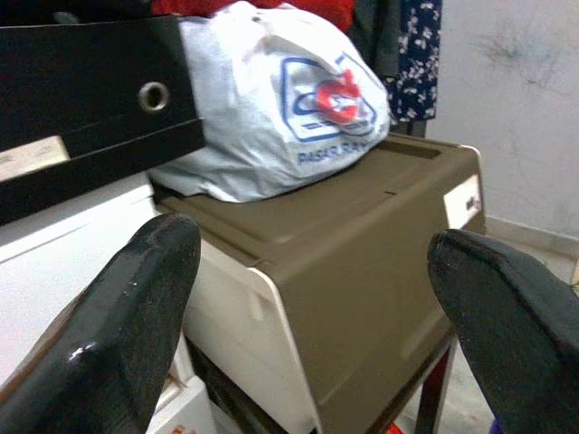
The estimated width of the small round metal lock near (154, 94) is 0.026 meters.
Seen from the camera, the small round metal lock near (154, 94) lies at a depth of 0.314 meters.
